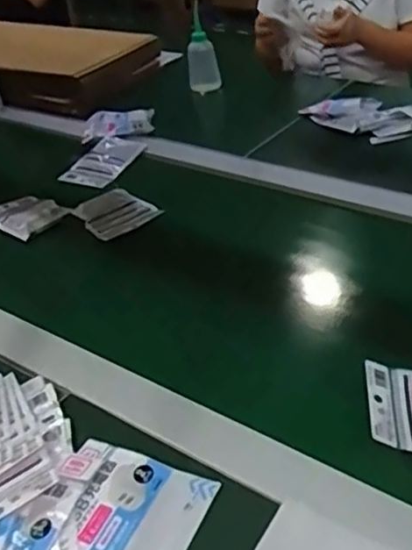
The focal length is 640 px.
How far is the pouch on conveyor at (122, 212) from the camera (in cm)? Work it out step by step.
Edge pixels: (71, 213), (163, 210)
Actual size ≈ 13.6 cm
Size in pixels = √((163 − 71)² + (213 − 210)²) = 92 px
Distance = focal length × actual size ÷ size in pixels = 640 × 13.6 ÷ 92 = 94.6 cm
